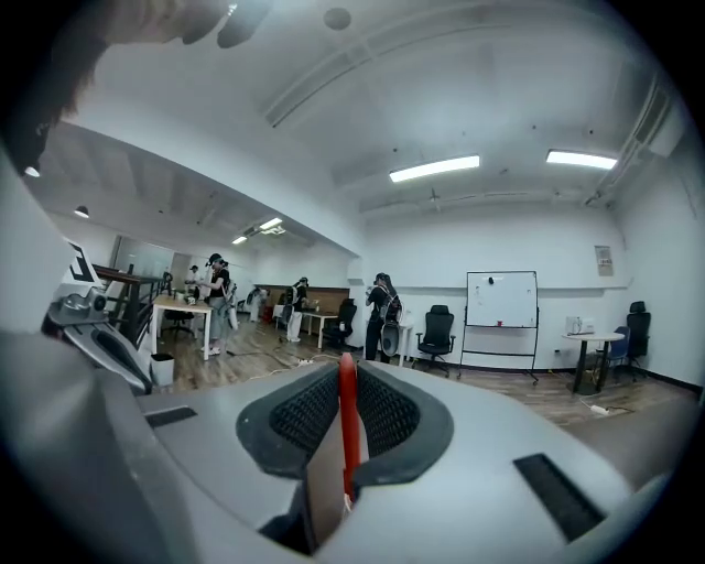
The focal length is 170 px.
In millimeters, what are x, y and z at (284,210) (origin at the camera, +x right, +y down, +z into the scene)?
(-925, -985, 2218)

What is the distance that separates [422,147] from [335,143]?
1.358 m

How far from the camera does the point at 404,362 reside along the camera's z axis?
286.9 cm

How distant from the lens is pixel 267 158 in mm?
1851

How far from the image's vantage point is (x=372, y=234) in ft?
12.931

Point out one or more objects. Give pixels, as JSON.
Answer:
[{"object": "red marker", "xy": [347, 424]}]

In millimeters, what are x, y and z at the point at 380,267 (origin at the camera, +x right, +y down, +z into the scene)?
(708, -273, 3688)

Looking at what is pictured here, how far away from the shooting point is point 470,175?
221.9 cm

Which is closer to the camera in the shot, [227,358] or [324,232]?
[227,358]

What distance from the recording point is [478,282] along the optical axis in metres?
2.404

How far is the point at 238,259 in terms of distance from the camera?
235.20 inches

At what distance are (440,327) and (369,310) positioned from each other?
149.6 centimetres

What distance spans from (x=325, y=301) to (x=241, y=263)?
4194mm

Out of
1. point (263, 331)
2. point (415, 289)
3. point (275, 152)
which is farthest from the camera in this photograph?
point (263, 331)

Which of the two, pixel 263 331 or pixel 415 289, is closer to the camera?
pixel 415 289

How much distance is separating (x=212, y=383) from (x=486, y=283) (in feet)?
13.308

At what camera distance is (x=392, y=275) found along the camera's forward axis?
137.82 inches

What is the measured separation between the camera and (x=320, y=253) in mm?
4866
